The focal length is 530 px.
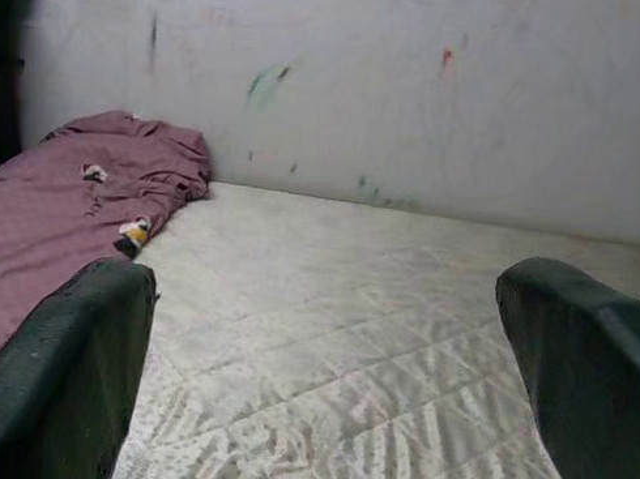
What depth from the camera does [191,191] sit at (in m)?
1.232

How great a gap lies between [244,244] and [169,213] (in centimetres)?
19.8

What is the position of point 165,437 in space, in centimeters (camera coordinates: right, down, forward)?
(-17.8, 22.8, 59.8)

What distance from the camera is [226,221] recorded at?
1170mm

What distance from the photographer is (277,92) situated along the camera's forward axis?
1322 mm

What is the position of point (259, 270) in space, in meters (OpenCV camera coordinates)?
(-0.114, 0.058, 0.982)

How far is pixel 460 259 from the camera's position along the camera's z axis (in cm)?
114.2

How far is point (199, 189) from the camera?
1247 mm

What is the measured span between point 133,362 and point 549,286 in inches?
2.80

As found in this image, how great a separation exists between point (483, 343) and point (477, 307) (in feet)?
0.374

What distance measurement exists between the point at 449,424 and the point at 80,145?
3.436 ft

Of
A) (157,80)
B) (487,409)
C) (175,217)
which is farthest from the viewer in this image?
(157,80)

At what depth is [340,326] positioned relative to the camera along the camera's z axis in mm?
848

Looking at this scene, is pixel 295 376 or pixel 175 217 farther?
pixel 175 217

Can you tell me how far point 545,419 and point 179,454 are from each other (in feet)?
1.851

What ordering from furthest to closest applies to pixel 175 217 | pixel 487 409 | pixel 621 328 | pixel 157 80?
pixel 157 80
pixel 175 217
pixel 487 409
pixel 621 328

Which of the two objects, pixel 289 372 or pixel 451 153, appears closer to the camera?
pixel 289 372

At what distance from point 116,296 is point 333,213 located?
1.220 m

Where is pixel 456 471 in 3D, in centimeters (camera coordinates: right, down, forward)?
(15.5, 26.5, 61.1)

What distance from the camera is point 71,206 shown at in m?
1.053

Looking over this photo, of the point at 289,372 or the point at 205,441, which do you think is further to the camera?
the point at 289,372

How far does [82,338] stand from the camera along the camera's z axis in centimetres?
6.8

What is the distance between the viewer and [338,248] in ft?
3.655
